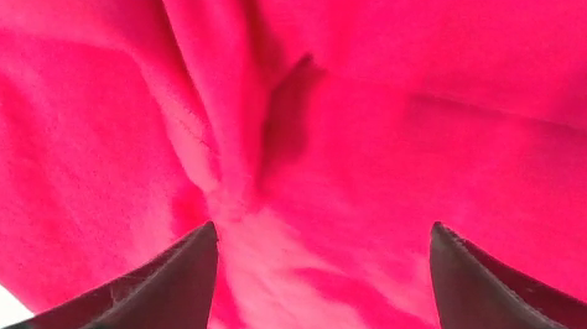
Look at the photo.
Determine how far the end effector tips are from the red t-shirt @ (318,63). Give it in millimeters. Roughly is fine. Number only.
58
